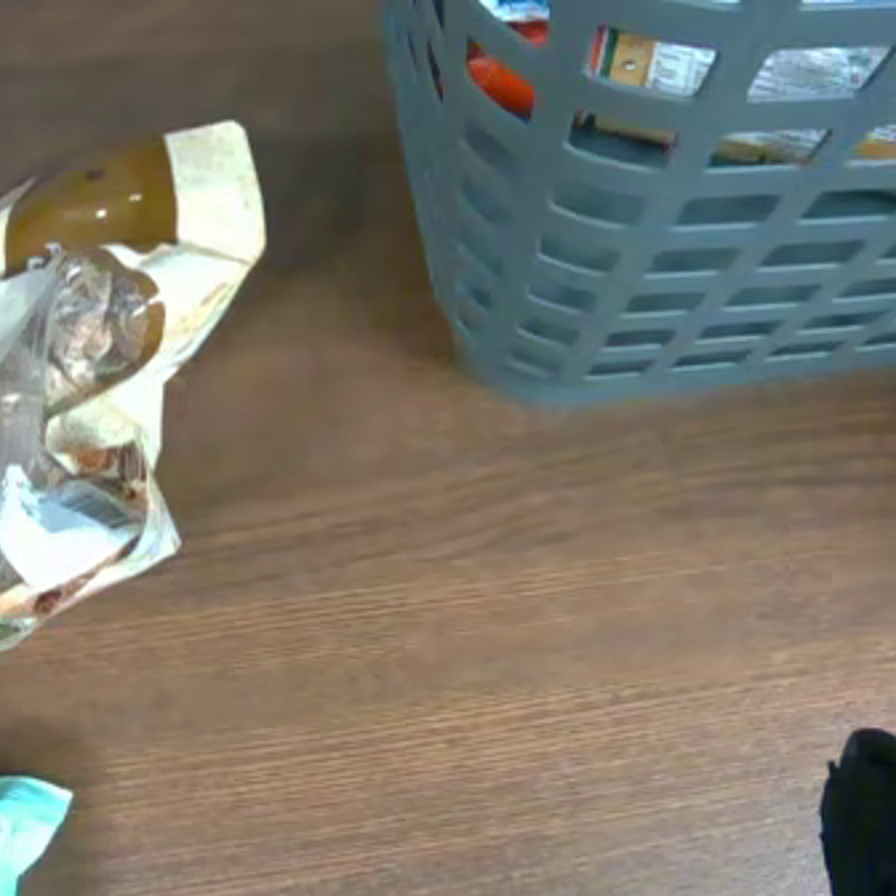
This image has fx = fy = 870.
In this photo, is the green snack bag seen at <12, 809> on the right or the left side of the gripper?
=> left
The spot occupied by the green snack bag seen at <12, 809> is where the tan snack packet seen at <81, 289> needs to end up; what move in the camera's left/right, up/down and forward/back directions gets it there? Answer in m. No need to be exact.
=> left by 0.01, then down by 0.17, then back by 0.04
